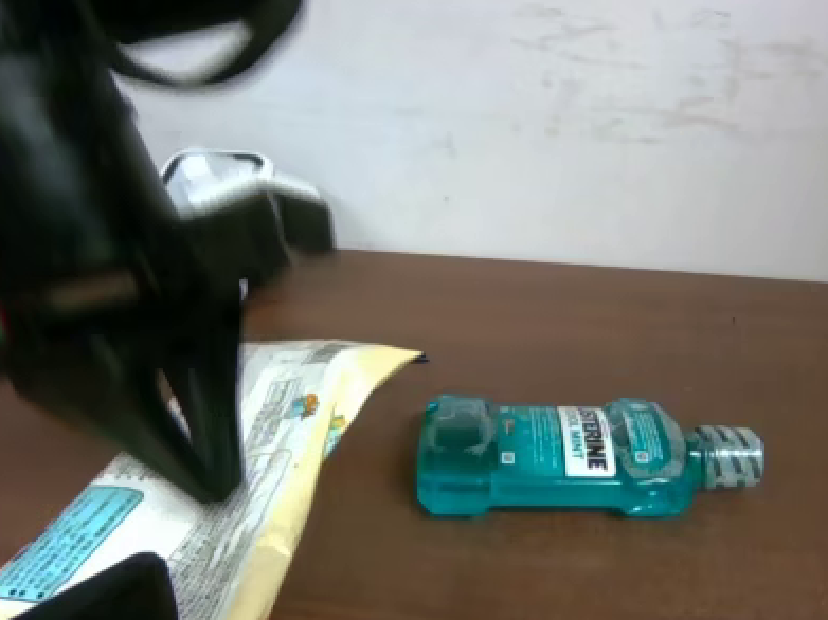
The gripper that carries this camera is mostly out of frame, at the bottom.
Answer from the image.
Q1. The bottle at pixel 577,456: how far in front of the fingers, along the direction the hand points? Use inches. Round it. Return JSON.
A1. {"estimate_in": 8}

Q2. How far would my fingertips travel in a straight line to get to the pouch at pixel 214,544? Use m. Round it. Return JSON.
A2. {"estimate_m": 0.21}

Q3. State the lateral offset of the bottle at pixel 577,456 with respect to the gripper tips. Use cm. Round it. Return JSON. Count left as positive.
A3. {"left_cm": -3}

